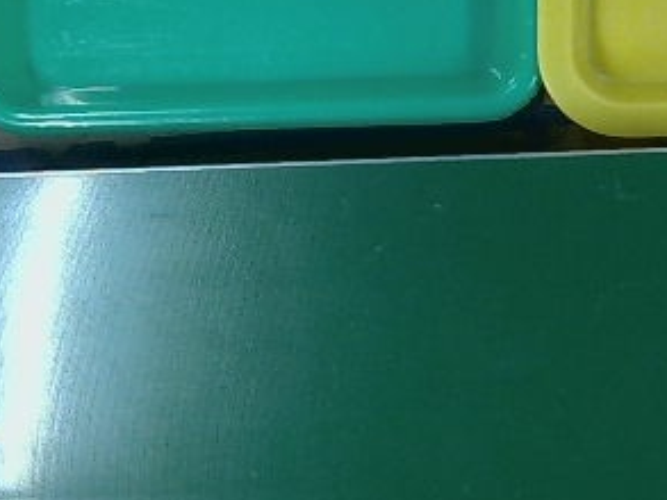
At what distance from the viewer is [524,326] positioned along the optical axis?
16.03 inches

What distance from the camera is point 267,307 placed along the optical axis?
1.368ft

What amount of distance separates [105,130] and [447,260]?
6.36 inches

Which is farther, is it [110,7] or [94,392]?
[110,7]

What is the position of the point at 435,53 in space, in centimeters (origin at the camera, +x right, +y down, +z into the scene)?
(4.5, -8.7, 46.6)

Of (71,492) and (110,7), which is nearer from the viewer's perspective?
(71,492)

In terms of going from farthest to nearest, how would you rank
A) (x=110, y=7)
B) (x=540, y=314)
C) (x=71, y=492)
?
(x=110, y=7)
(x=71, y=492)
(x=540, y=314)

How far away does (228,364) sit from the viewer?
1.384 ft

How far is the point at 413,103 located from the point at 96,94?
14.4 centimetres

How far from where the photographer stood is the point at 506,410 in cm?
41.3

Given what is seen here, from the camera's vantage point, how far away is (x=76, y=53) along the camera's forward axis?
1.579 ft

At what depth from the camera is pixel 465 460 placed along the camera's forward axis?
41.7 cm

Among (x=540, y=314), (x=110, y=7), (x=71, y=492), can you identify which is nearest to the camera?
(x=540, y=314)

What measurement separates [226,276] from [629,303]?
15.6cm

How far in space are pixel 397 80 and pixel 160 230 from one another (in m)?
0.126

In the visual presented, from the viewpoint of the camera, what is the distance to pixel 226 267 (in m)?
0.416

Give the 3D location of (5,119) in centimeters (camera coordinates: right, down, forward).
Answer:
(-14.1, -5.7, 46.6)

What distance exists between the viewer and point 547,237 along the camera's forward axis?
401mm

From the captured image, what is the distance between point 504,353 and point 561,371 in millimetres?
23

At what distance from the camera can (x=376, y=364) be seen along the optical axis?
0.416 metres

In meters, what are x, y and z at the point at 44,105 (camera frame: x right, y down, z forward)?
(-0.126, -0.064, 0.473)

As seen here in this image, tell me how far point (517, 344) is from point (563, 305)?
0.076 ft

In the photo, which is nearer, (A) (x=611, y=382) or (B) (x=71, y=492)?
(A) (x=611, y=382)
